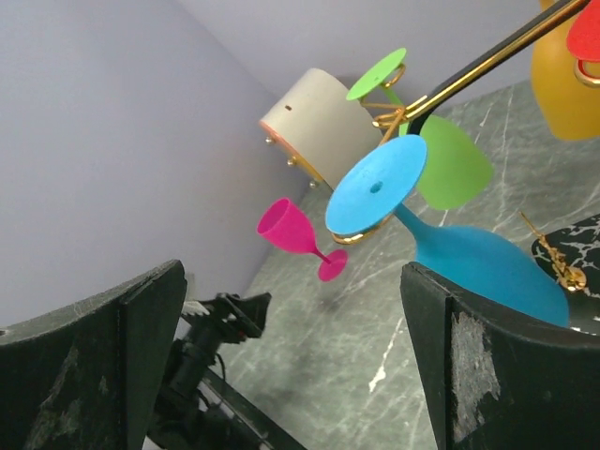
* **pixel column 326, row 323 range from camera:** 25 in.
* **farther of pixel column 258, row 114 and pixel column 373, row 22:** Pixel column 258, row 114.
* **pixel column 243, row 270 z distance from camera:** 38 in.
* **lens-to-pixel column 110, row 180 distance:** 32 in.
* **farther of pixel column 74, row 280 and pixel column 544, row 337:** Pixel column 74, row 280.
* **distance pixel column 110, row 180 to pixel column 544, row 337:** 35 in.
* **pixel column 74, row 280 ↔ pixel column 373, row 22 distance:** 32 in.
